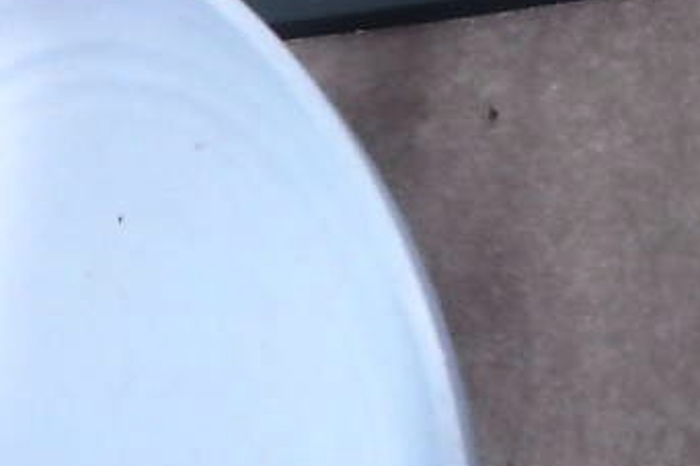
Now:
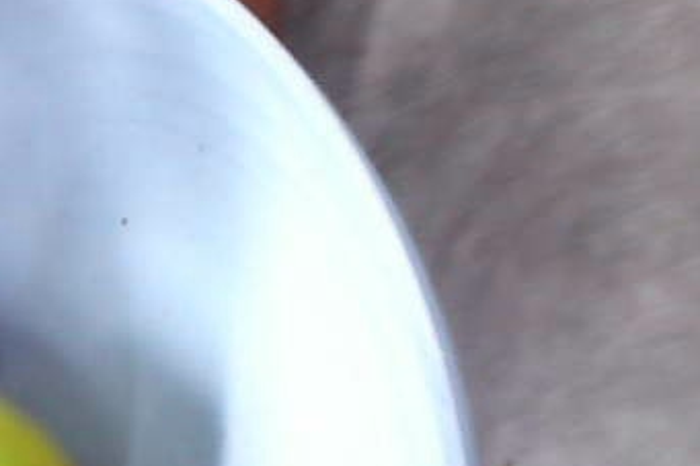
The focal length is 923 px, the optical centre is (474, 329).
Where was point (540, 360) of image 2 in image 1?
hidden
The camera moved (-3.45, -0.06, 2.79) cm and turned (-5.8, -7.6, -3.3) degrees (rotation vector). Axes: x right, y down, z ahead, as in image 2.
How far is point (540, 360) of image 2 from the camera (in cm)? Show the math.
Match in image 1: hidden, so can't triangulate
Estimated depth ≈ 26.4 cm
